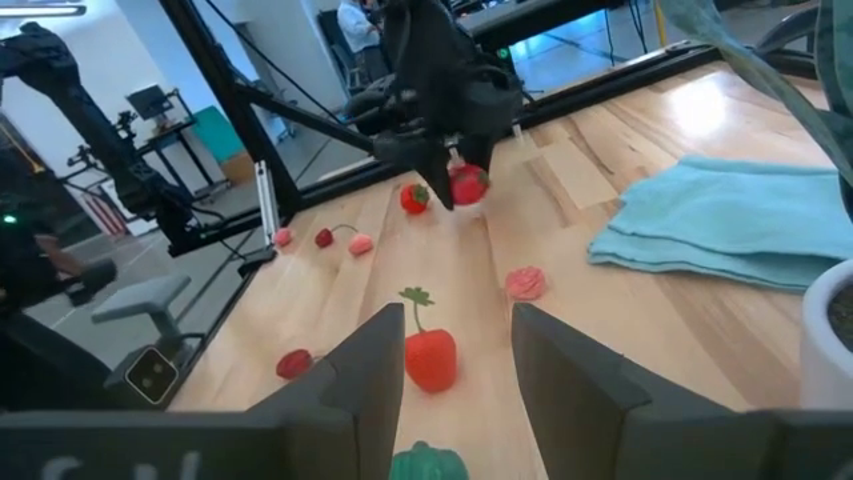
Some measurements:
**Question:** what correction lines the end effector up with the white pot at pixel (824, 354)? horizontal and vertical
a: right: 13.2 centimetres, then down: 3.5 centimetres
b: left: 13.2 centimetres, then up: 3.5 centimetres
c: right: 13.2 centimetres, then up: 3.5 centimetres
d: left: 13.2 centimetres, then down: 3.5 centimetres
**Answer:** a

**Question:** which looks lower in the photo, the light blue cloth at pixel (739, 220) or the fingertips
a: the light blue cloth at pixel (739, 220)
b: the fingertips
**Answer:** b

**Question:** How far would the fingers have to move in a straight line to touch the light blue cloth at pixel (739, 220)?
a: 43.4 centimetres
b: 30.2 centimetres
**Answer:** b

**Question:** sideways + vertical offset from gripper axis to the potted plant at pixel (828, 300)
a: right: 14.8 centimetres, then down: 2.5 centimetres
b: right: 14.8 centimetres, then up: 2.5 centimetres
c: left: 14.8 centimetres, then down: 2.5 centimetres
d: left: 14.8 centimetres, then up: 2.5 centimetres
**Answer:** a

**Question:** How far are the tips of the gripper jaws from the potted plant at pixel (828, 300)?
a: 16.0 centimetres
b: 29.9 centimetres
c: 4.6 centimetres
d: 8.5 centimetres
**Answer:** a

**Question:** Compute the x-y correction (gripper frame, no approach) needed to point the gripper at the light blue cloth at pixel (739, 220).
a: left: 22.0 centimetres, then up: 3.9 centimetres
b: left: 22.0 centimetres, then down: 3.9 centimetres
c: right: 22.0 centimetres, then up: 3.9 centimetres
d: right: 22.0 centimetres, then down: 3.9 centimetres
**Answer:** d

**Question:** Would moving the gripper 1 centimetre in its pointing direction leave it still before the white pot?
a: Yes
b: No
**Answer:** a

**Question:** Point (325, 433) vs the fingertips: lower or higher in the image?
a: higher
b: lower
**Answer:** b

